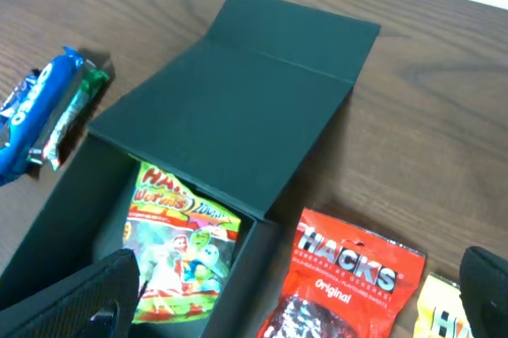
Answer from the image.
Turn the picture a quarter turn clockwise: would the red packet at (354, 272) be above or below the blue Cadbury Dairy Milk bar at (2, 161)? Answer in JSON.
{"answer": "below"}

Would moving the gripper leftward in the image take it from the red packet at (354, 272) toward the blue Cadbury Dairy Milk bar? Answer in JSON.
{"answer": "yes"}

